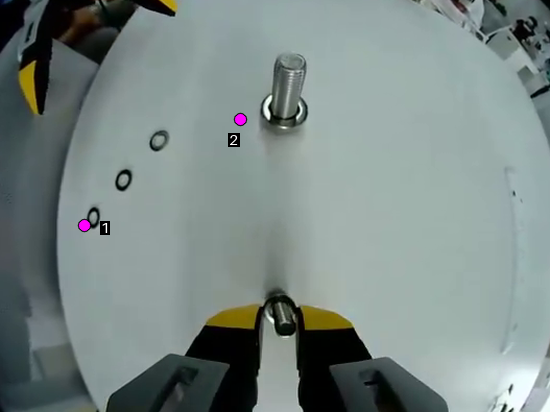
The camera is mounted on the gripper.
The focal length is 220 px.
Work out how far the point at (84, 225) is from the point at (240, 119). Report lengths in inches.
6.6 in
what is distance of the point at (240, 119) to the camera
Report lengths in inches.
6.6 in
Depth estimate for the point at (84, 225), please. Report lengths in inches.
5.6 in
